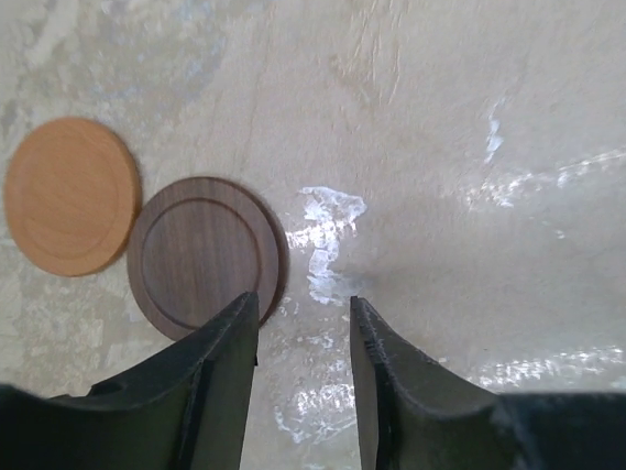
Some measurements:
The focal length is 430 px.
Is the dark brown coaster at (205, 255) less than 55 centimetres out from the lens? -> yes
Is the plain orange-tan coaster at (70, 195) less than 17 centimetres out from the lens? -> no
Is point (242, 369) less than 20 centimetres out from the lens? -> yes
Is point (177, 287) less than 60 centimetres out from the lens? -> yes
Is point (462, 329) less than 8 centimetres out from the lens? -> no
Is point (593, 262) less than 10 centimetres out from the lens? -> no
